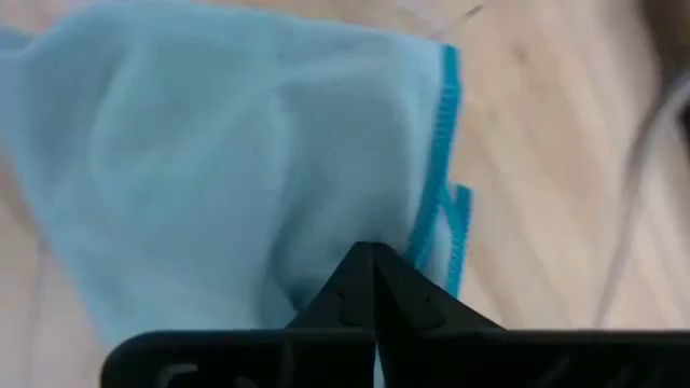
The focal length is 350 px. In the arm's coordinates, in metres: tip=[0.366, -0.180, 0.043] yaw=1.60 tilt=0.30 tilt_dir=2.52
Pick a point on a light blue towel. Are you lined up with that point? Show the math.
Light blue towel: pixel (217, 152)
Where the gripper would land: (345, 224)
Offset right in the picture ≈ -0.051 m
Offset up in the picture ≈ 0.032 m
Picture right, in the arm's axes = (cos(yaw), sin(yaw)) = (cos(1.60), sin(1.60)) = (-0.029, 1.000)
Picture up, in the arm's axes = (-sin(yaw), cos(yaw)) = (-1.000, -0.029)
Move = offset right · picture right + offset up · picture up = -0.051 · (-0.029, 1.000) + 0.032 · (-1.000, -0.029) = (-0.031, -0.052) m
New position = tip + move = (0.366, -0.180) + (-0.031, -0.052) = (0.335, -0.232) m
Distance to move = √((-0.031)² + (-0.052)²) = 0.061 m
Lined up (within 0.02 m)? 0.061 ≥ 0.02, so no
